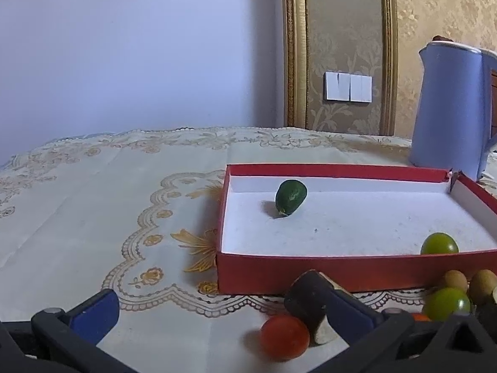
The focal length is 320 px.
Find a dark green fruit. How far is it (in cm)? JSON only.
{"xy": [291, 193], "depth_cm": 31.4}
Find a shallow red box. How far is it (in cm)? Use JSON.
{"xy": [362, 225], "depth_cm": 29.7}
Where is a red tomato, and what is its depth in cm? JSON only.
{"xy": [284, 336], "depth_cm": 16.1}
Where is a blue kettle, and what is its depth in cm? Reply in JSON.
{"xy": [453, 122], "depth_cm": 39.8}
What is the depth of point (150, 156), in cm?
53.3
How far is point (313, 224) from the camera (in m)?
0.302
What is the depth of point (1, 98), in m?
0.855
